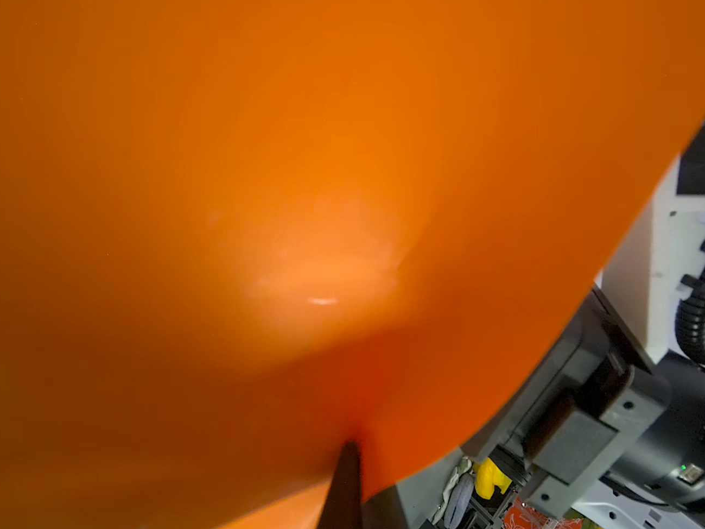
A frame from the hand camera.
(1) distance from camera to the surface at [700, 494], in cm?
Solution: 13.4 centimetres
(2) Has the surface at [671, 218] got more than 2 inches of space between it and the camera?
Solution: Yep
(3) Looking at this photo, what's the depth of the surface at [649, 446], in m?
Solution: 0.135 metres
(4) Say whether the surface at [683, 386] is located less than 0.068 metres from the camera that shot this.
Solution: Nope
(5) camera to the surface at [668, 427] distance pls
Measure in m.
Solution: 0.133 metres
